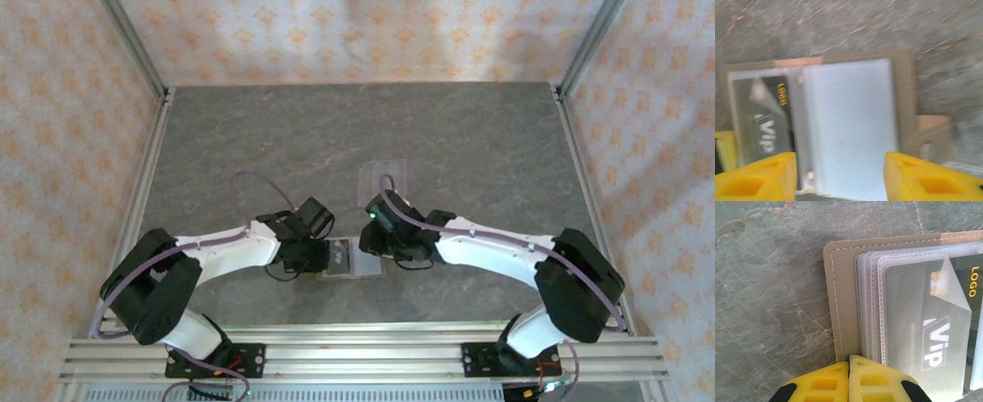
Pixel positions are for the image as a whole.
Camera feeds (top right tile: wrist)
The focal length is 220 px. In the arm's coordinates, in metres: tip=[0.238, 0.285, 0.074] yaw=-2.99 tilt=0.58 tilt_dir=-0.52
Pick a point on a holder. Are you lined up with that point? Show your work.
Holder: at (905, 91)
Going straight down, the gripper lands at: (878, 125)
Offset right in the image ~ 0.015 m
Offset up in the image ~ 0.022 m
Image right, in the arm's axes = (cos(yaw), sin(yaw)) = (cos(-2.99), sin(-2.99)) = (-0.989, -0.151)
Image up, in the arm's axes = (-sin(yaw), cos(yaw)) = (0.151, -0.989)
Move = offset right * image right + offset up * image up = 0.015 * (-0.989, -0.151) + 0.022 * (0.151, -0.989) = (-0.012, -0.024) m
New position = tip + move = (0.238, 0.285) + (-0.012, -0.024) = (0.226, 0.261) m
Distance to move = sqrt((-0.012)**2 + (-0.024)**2) = 0.027 m
Lined up (within 0.02 m)? 0.027 >= 0.02, so no
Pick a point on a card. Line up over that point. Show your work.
Card: at (766, 120)
Going straight down, the gripper lands at: (878, 125)
Offset right in the image ~ -0.087 m
Offset up in the image ~ -0.006 m (as if seen from straight overhead; perspective puts the point's pixel above the landing spot)
Image right, in the arm's axes = (cos(yaw), sin(yaw)) = (cos(-2.99), sin(-2.99)) = (-0.989, -0.151)
Image up, in the arm's axes = (-sin(yaw), cos(yaw)) = (0.151, -0.989)
Move = offset right * image right + offset up * image up = -0.087 * (-0.989, -0.151) + (-0.006) * (0.151, -0.989) = (0.085, 0.019) m
New position = tip + move = (0.238, 0.285) + (0.085, 0.019) = (0.323, 0.304) m
Distance to move = sqrt(0.085**2 + 0.019**2) = 0.087 m
Already lined up (within 0.02 m)? 0.087 >= 0.02, so no
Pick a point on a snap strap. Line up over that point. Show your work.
Snap strap: at (934, 131)
Going straight down, the gripper lands at: (878, 125)
Offset right in the image ~ 0.032 m
Offset up in the image ~ -0.001 m
Image right, in the arm's axes = (cos(yaw), sin(yaw)) = (cos(-2.99), sin(-2.99)) = (-0.989, -0.151)
Image up, in the arm's axes = (-sin(yaw), cos(yaw)) = (0.151, -0.989)
Move = offset right * image right + offset up * image up = 0.032 * (-0.989, -0.151) + (-0.001) * (0.151, -0.989) = (-0.032, -0.004) m
New position = tip + move = (0.238, 0.285) + (-0.032, -0.004) = (0.206, 0.281) m
Distance to move = sqrt((-0.032)**2 + (-0.004)**2) = 0.032 m
Already lined up (within 0.02 m)? 0.032 >= 0.02, so no
